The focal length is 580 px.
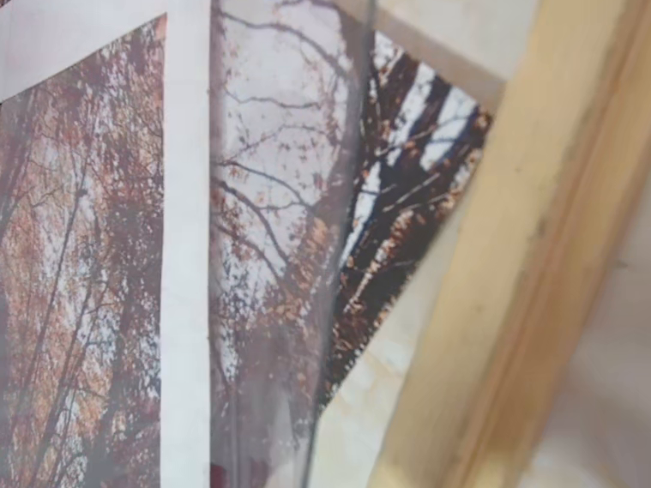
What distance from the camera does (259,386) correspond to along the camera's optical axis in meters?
0.164

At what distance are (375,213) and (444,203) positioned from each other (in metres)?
0.019

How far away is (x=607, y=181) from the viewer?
108 mm

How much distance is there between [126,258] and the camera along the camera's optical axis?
0.207m

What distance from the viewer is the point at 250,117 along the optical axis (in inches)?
6.58

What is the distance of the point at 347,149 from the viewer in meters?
0.146

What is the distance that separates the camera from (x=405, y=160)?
0.135 meters

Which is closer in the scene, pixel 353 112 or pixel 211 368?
pixel 353 112

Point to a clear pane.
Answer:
(311, 170)

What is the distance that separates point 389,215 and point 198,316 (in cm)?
7.5

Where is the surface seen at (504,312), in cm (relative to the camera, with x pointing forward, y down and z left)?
(10.2, 1.1, -3.0)

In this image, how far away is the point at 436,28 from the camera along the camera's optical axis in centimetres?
13.2

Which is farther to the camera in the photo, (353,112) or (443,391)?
(353,112)

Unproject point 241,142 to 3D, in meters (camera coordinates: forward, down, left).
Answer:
(0.170, -0.028, 0.026)

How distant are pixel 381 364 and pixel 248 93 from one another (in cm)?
8.2

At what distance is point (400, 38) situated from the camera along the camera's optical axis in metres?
0.139

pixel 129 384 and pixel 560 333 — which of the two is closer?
pixel 560 333

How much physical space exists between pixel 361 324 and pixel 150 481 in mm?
104
